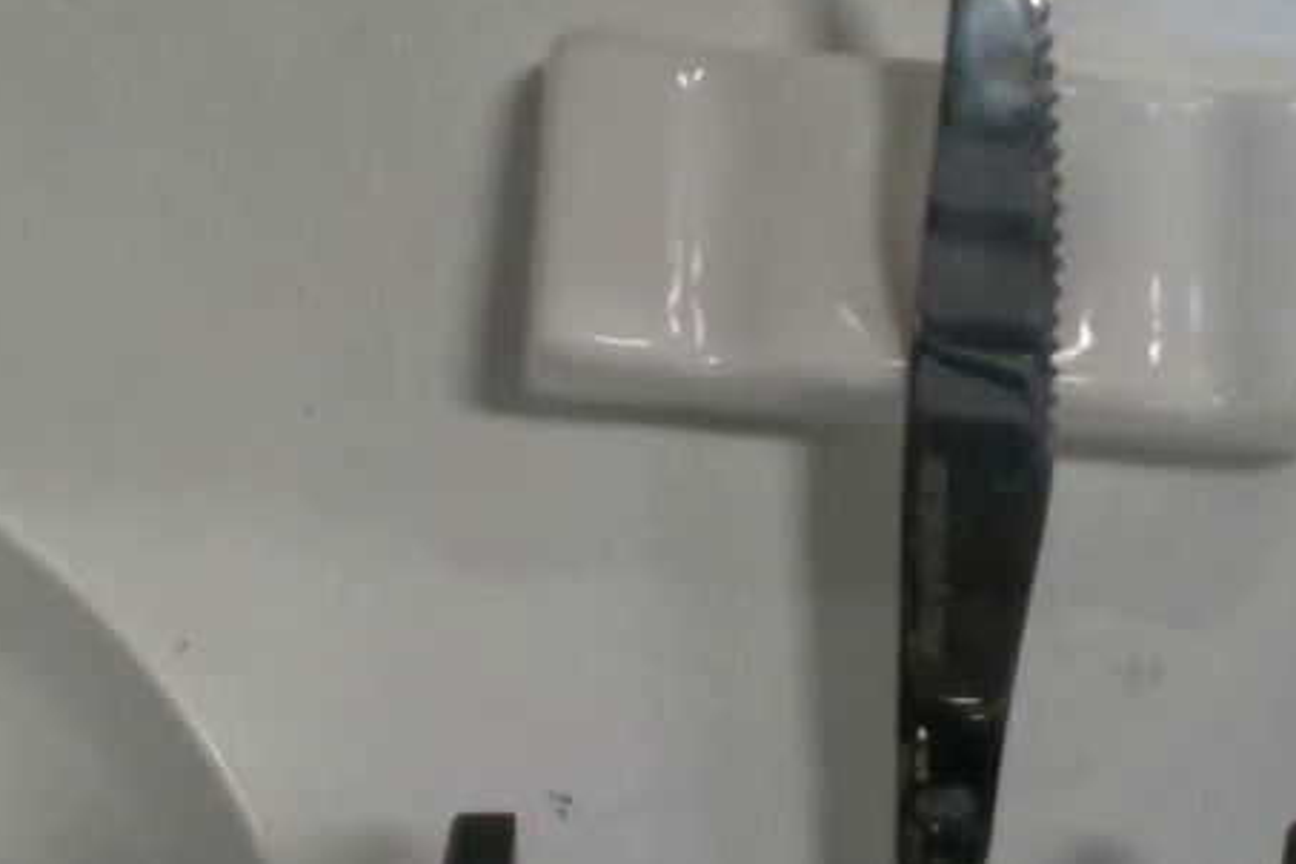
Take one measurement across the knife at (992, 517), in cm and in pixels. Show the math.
Actual size ≈ 1.7 cm
Edges: (903, 514), (1046, 519)
Apparent size = √((1046 - 903)² + (519 - 514)²) = 143 px
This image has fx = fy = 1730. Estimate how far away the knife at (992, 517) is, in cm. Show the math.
Depth = focal length · actual size / apparent size = 1730 · 1.7 / 143 = 20.6 cm
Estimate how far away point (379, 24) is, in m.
0.213
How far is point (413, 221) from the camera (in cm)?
21.2
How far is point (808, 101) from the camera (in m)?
0.203
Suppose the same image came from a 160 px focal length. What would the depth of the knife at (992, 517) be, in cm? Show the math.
Depth = focal length · actual size / apparent size = 160 · 1.7 / 143 = 1.9 cm
